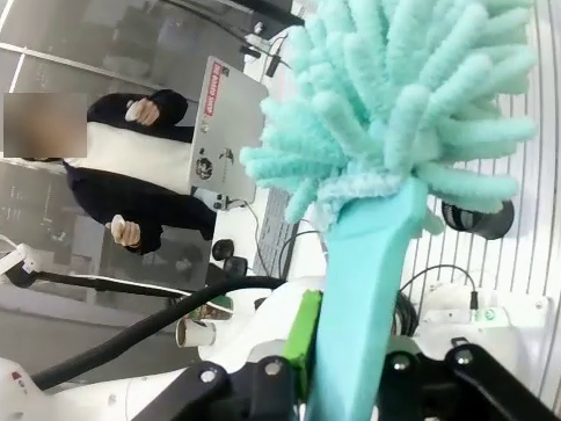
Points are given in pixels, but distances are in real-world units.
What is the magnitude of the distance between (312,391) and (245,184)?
97.9cm

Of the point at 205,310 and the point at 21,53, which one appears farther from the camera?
the point at 21,53

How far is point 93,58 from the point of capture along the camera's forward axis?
7.089 feet

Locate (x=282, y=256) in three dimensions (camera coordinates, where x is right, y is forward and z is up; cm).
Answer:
(0.3, 90.6, -10.1)

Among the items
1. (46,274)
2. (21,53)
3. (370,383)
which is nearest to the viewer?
(370,383)

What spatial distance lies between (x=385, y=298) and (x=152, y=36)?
8.664ft

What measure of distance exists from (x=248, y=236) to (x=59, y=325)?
1790 mm

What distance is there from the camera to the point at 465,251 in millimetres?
657

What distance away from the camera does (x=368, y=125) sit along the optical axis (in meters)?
0.10

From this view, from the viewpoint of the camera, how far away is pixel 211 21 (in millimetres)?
2531

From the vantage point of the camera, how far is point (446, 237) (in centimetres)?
69.6

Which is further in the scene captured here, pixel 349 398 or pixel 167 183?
pixel 167 183

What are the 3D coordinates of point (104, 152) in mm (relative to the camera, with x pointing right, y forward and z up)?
(-619, 1373, 201)

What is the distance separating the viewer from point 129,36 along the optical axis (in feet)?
7.45

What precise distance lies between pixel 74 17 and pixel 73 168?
4.274 ft

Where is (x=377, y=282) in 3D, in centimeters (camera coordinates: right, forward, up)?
(2.3, 9.6, -1.7)

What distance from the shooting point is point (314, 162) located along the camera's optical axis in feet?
0.36

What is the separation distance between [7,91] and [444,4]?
8.056 ft

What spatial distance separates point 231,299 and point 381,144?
102.0cm

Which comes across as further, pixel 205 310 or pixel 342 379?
pixel 205 310

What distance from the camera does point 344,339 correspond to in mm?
101

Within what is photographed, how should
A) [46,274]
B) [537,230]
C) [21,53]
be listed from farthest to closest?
[21,53]
[46,274]
[537,230]

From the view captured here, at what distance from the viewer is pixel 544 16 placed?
22.48 inches
